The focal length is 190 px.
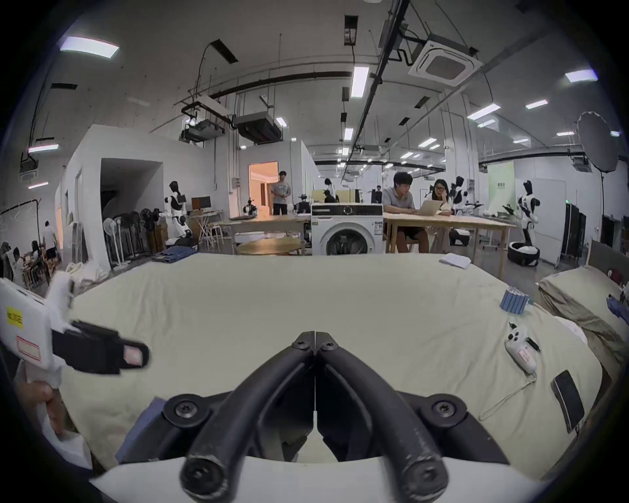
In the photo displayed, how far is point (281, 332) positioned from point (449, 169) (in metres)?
7.266

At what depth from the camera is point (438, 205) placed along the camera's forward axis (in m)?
1.664

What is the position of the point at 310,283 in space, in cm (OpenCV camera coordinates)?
(-1.5, 11.9, 68.4)

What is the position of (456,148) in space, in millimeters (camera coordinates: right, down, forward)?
(4793, -3471, 4443)

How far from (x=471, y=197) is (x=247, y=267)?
22.941ft

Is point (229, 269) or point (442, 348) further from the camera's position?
point (229, 269)

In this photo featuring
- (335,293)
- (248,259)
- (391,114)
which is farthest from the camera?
(391,114)

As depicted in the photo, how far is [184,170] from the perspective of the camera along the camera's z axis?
4361 mm

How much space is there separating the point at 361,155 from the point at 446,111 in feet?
14.106

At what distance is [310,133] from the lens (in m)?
7.468

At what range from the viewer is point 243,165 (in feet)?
19.822

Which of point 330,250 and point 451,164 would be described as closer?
point 330,250

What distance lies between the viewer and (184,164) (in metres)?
4.300

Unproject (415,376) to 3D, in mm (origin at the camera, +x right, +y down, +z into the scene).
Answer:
(182, 225, 255)

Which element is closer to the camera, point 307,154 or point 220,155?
point 220,155

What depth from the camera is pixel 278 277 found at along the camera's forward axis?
2.441ft

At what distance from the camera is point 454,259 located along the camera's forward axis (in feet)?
2.731

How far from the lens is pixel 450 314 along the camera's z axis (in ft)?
1.365

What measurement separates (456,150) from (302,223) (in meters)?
6.474

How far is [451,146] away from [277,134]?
19.752 feet

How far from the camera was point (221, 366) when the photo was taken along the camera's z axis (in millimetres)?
289

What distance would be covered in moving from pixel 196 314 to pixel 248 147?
23.073ft

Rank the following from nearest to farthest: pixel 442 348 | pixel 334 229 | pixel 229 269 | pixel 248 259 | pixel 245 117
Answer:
pixel 442 348 → pixel 229 269 → pixel 248 259 → pixel 334 229 → pixel 245 117
